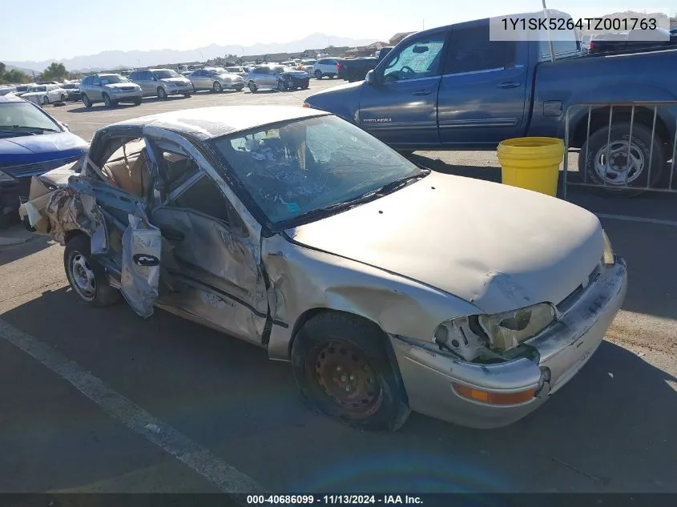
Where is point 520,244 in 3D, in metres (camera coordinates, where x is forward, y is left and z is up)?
(2.98, -0.94, 0.05)

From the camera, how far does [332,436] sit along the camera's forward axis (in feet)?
10.3

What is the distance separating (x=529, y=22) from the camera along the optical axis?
7270 mm

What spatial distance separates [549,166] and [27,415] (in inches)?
200

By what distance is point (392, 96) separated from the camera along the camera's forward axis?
25.9 feet

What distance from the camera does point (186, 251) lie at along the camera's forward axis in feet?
12.5

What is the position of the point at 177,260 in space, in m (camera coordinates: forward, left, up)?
(3.86, 1.08, -0.05)

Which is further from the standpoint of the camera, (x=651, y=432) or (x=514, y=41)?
(x=514, y=41)

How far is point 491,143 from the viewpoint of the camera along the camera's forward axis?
291 inches

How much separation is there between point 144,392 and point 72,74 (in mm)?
81164

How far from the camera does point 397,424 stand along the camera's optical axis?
2.96 metres

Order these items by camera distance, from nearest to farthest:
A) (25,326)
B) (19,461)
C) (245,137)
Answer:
1. (19,461)
2. (245,137)
3. (25,326)

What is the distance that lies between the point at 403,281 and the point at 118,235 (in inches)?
103

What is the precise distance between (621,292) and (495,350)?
108cm

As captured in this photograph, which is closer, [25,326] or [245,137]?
[245,137]

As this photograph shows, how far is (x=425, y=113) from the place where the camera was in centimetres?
768

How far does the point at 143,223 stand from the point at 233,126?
880 millimetres

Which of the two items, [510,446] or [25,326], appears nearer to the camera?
[510,446]

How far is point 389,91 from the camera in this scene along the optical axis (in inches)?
313

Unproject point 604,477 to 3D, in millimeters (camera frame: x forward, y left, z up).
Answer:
(2699, -1249, -1053)

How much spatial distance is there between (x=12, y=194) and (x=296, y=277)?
6.00 m

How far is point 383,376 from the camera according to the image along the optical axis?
2846mm

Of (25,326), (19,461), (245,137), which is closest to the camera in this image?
(19,461)
